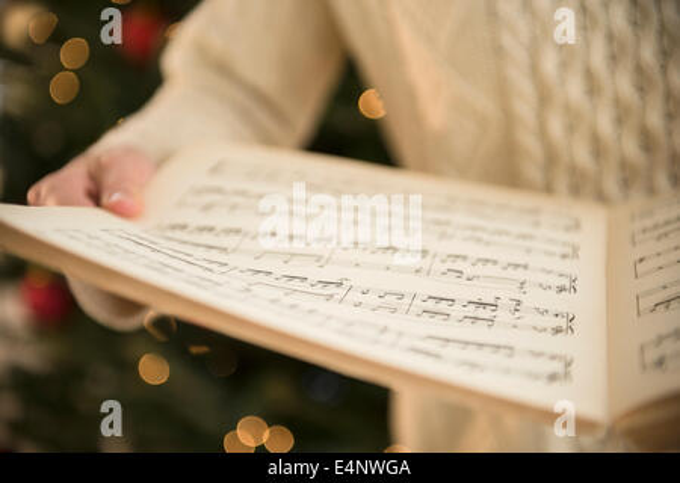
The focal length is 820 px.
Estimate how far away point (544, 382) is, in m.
0.30
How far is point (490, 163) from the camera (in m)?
0.51
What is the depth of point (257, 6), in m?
0.53
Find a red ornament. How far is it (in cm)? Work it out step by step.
Pixel: (46, 298)
Opposite edges: (29, 269), (62, 323)
Apparent size = √((62 - 29)² + (323 - 269)²) = 63 px
Actual size ≈ 6.5 cm
Depth = focal length × actual size / apparent size = 820 × 6.5 / 63 = 84.6 cm
